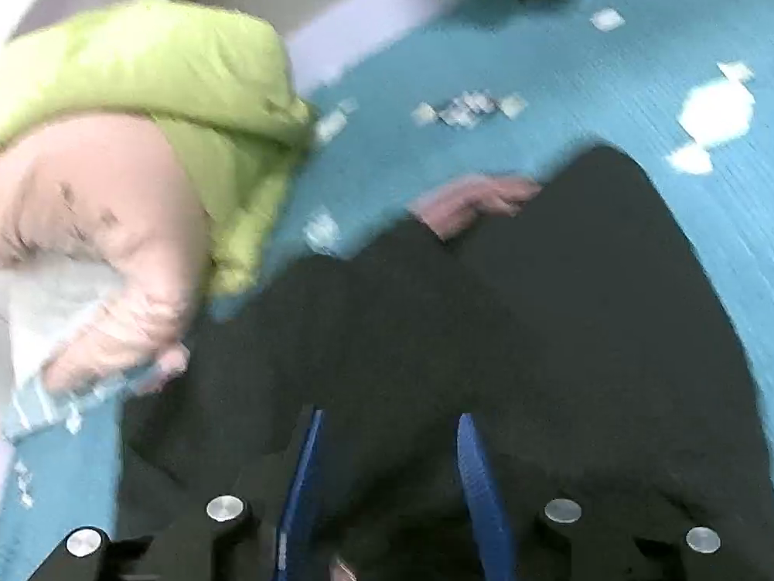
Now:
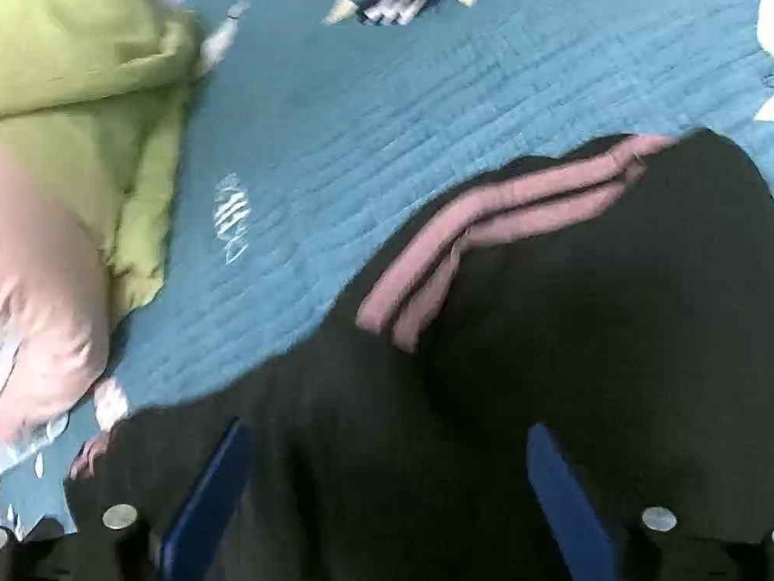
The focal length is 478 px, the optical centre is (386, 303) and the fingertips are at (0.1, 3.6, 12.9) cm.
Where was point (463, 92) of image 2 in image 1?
[493, 164]
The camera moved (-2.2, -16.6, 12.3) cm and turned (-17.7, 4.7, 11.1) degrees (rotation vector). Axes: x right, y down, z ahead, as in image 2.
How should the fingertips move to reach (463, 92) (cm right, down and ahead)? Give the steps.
Same point in image 1: (493, 164)
Lens distortion: significant, but it mostly cancels in the depth
Without the rotation = (493, 164) rotated by (17.7, -4.7, -11.1) degrees = (418, -32)
Parallax in y = -32 - 92 = -124 px
Pixels from centre = -32 - 303 = -335 px
Depth = (focal length · move down - pixels from centre · move ahead) / parallax = (478 · (-16.6) - (-335) · 12.3) / (-124) = (-7934.8 - (-4120.5)) / (-124) = -3814.3 / (-124) = 30.8 cm
Right of the camera ≈ 5.4 cm
Down from the camera ≈ -14.7 cm
From the fingertips = (right, down, depth) - fingertips = (5.4, -14.7, 30.8) - (0.1, 3.6, 12.9) = (5.3, -18.3, 17.9) cm
Between the fingers? no
